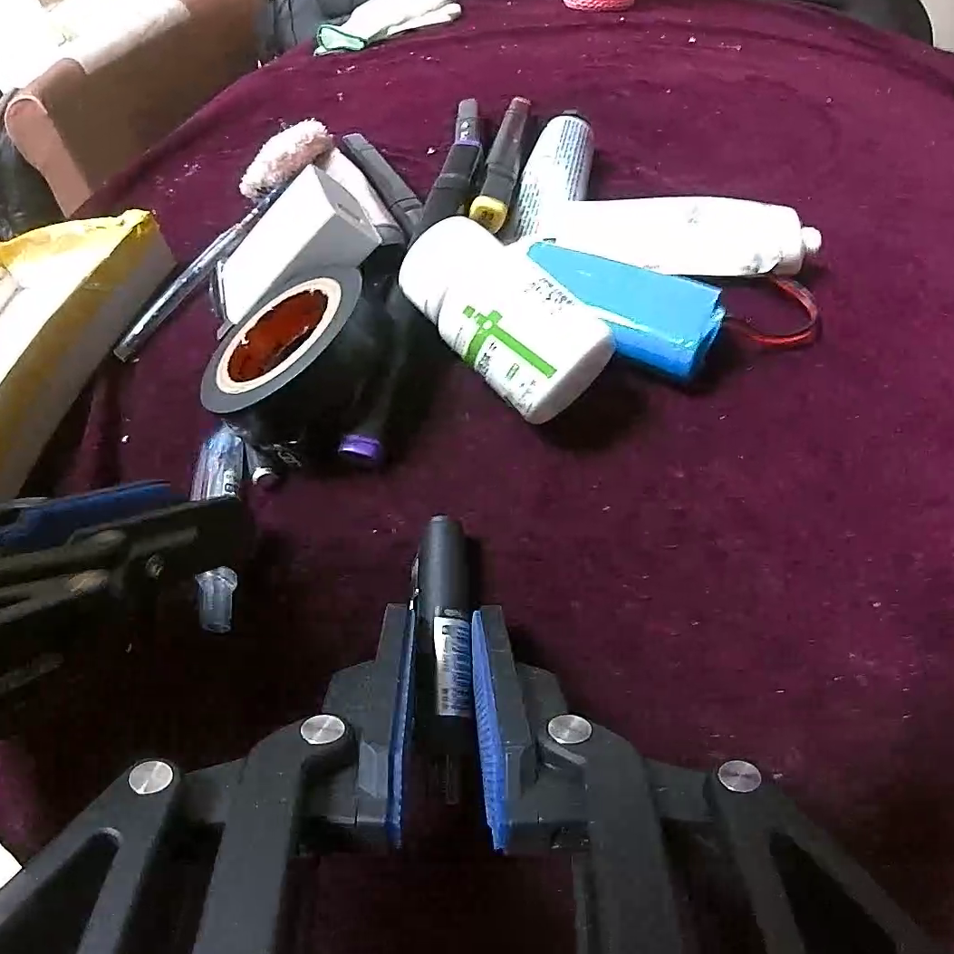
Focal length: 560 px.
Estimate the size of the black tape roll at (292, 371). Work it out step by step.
Real size ≈ 5.5 cm
Edges: (246, 438), (360, 276)
Apparent size = √((360 − 246)² + (438 − 276)²) = 198 px
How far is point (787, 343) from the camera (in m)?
0.147
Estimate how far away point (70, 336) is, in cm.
20.1
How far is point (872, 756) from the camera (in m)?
0.088
